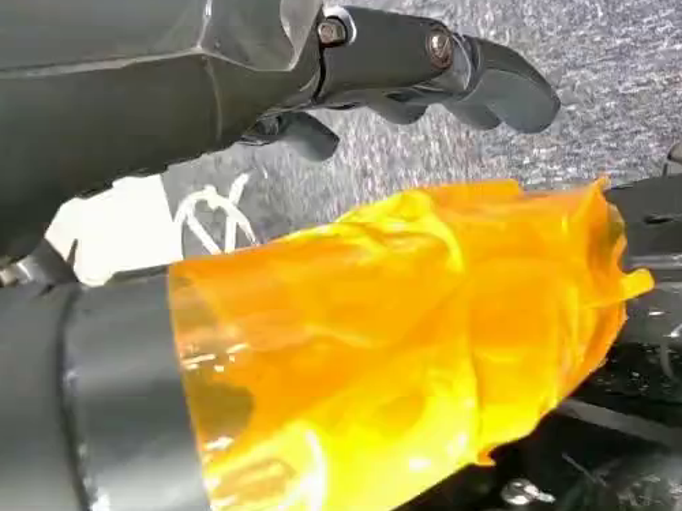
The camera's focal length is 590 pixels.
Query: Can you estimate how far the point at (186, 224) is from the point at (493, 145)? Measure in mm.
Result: approx. 676 millimetres
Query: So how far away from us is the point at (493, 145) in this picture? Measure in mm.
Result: approx. 756 millimetres
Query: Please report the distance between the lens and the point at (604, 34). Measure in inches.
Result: approx. 24.7 inches
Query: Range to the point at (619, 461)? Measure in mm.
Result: approx. 131 millimetres
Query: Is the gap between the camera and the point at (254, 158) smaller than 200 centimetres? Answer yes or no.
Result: yes
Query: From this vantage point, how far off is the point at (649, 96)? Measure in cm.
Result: approx. 61.3 centimetres
